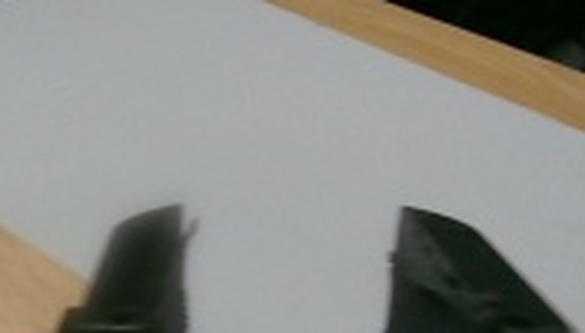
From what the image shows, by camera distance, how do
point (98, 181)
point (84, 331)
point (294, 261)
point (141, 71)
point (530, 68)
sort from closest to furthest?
point (84, 331) → point (294, 261) → point (98, 181) → point (141, 71) → point (530, 68)

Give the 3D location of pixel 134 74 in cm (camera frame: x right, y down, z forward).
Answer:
(-9.8, -5.6, 44.5)

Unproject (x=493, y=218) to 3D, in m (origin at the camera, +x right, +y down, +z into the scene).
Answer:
(0.091, 0.024, 0.340)

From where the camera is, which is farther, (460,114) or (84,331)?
(460,114)

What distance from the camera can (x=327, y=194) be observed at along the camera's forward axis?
1.157ft

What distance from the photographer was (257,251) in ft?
1.04

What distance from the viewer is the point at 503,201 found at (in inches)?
13.80

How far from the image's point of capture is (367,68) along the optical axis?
1.494 ft

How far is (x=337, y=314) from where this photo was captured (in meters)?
0.29

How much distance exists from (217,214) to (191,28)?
19.9cm

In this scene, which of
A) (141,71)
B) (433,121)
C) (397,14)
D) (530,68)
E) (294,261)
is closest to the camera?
(294,261)

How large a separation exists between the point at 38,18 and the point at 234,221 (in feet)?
0.87

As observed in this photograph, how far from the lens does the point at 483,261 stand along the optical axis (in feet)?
0.29

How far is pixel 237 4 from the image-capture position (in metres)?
0.53

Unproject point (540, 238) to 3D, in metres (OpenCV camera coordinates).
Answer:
(0.109, 0.032, 0.331)

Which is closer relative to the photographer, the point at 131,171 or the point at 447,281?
the point at 447,281

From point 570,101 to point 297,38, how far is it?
6.80 inches

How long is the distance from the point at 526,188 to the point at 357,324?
0.409 feet

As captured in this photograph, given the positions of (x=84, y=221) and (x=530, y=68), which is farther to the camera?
(x=530, y=68)

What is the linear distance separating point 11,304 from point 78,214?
0.20 meters

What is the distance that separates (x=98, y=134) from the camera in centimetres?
39.0

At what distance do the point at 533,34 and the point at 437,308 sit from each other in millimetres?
1740

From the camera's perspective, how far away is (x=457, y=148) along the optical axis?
38.6 cm
